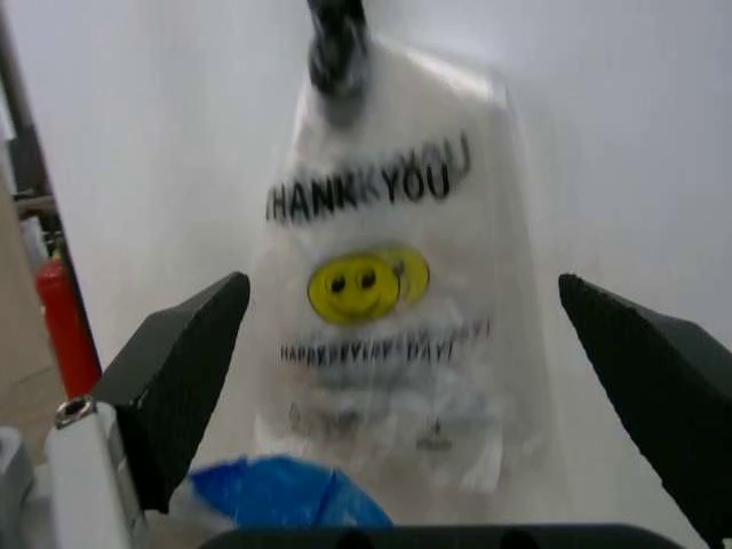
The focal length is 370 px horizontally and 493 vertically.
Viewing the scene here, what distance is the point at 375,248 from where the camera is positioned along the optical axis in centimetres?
41.7

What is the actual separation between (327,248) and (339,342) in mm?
83

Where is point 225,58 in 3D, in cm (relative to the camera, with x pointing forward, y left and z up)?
(50.4, 18.6, 22.4)

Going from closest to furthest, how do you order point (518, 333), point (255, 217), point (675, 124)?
point (675, 124), point (518, 333), point (255, 217)

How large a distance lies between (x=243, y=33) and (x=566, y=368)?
487mm

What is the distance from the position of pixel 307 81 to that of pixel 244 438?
1.516ft

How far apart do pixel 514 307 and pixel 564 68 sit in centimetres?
16.7

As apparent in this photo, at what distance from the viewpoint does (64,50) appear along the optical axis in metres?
0.695

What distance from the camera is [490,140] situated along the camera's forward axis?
33.0cm

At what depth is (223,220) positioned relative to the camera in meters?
0.565

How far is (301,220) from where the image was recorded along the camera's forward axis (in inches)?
16.93

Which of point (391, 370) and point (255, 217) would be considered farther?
point (255, 217)

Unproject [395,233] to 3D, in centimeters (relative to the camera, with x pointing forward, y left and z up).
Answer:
(41.0, -3.7, 3.6)

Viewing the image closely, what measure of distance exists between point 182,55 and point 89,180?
1.184 ft

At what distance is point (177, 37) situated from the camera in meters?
0.540

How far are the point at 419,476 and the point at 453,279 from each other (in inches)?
6.51

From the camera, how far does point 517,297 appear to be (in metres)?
0.357

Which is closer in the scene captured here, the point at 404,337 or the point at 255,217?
the point at 404,337

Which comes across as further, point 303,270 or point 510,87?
point 303,270

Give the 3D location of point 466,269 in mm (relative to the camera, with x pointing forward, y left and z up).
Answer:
(377, -106, 6)

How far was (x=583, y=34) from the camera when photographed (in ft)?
1.015

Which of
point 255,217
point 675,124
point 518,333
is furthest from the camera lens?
point 255,217

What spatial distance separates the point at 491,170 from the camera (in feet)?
1.105
